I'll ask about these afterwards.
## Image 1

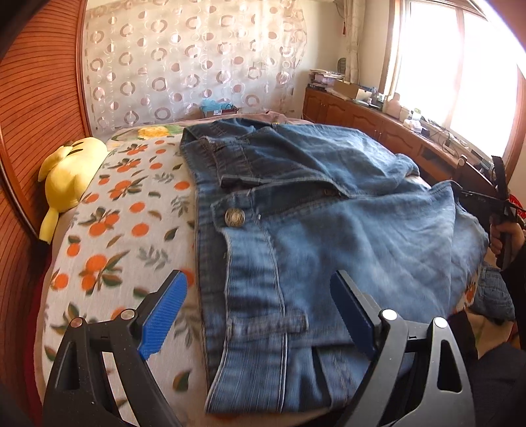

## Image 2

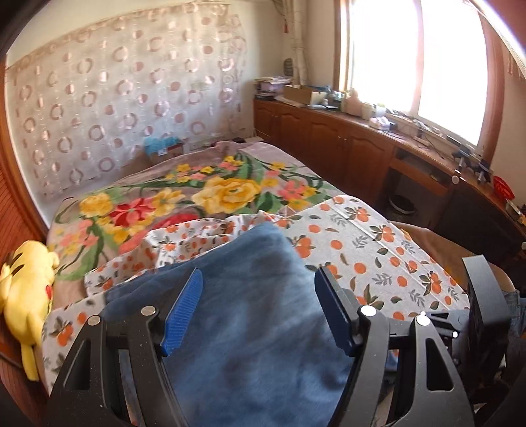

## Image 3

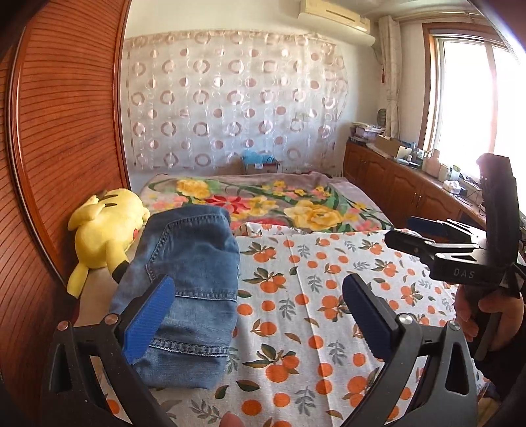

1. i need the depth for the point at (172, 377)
13.1 cm
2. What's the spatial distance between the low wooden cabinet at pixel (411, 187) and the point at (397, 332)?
168.9 cm
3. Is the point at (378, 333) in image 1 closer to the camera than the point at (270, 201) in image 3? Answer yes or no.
Yes
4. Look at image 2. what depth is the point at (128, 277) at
50.8 cm
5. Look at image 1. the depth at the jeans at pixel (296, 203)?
21.1 cm
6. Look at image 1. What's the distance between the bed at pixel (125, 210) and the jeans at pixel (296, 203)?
19.4 cm
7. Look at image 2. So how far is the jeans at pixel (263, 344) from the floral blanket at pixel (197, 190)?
82.5 cm
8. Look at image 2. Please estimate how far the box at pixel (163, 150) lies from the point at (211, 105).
61.4 cm
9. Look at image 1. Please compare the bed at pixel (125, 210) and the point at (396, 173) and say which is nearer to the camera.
The bed at pixel (125, 210)
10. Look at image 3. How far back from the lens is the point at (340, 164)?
210.3 cm
